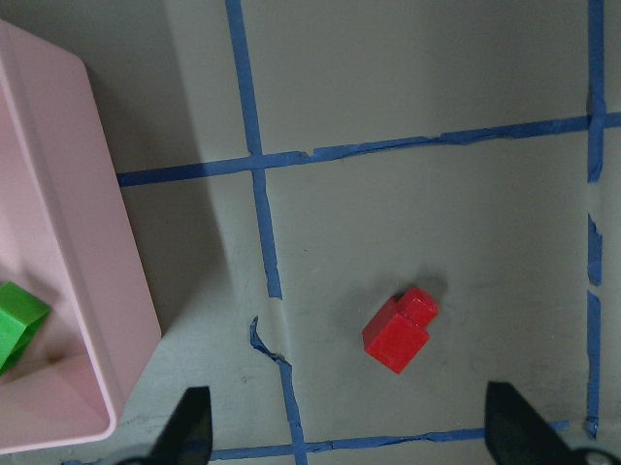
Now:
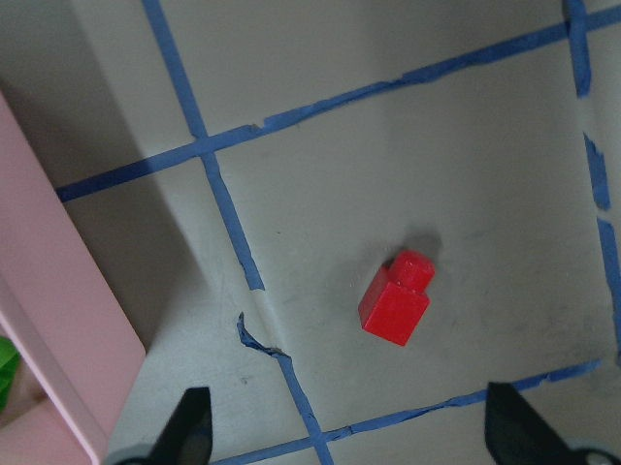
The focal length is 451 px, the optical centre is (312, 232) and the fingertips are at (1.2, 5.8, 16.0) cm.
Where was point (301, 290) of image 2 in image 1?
[314, 306]
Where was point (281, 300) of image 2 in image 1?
[295, 312]
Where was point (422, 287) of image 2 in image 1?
[425, 323]
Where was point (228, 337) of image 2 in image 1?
[239, 336]
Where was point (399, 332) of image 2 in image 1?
[397, 360]
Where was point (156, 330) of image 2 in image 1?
[176, 318]
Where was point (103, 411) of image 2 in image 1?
[125, 379]
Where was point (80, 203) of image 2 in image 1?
[135, 191]
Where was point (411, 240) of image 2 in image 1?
[421, 280]
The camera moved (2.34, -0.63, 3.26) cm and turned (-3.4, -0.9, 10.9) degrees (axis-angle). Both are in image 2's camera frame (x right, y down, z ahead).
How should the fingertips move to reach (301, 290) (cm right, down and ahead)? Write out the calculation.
Match in image 1: (314, 306)
Lens distortion: small
Corrected for the turn = (314, 306) rotated by (3.4, 0.9, -10.9) degrees = (332, 277)
Parallax in x = 332 - 301 = 31 px
Pixels from centre = 332 - 312 = 20 px
Depth = (focal length * move right - pixels from centre * move ahead) / parallax = (451 * 2.34 - 20 * 3.26) / 31 = (1055.34 - 65.2) / 31 = 990.14 / 31 = 31.9 cm
Right of the camera = (x - centre x) * depth / focal length = (301 - 312) * 31.9 / 451 = -0.8 cm
Down from the camera = (y - centre y) * depth / focal length = (290 - 232) * 31.9 / 451 = 4.1 cm
Offset = (right, down, depth) - fingertips = (-0.8, 4.1, 31.9) - (1.2, 5.8, 16.0) = (-2.0, -1.7, 15.9) cm
Between the fingers? no
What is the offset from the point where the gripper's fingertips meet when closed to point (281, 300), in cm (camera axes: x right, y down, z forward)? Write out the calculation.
Match in image 1: (295, 312)
Lens distortion: small
Corrected for the turn = (295, 312) rotated by (3.4, 0.9, -10.9) degrees = (315, 286)
Parallax in x = 315 - 281 = 34 px
Pixels from centre = 315 - 312 = 3 px
Depth = (focal length * move right - pixels from centre * move ahead) / parallax = (451 * 2.34 - 3 * 3.26) / 34 = (1055.34 - 9.78) / 34 = 1045.56 / 34 = 30.8 cm
Right of the camera = (x - centre x) * depth / focal length = (281 - 312) * 30.8 / 451 = -2.1 cm
Down from the camera = (y - centre y) * depth / focal length = (300 - 232) * 30.8 / 451 = 4.6 cm
Offset = (right, down, depth) - fingertips = (-2.1, 4.6, 30.8) - (1.2, 5.8, 16.0) = (-3.3, -1.2, 14.8) cm
Between the fingers? no
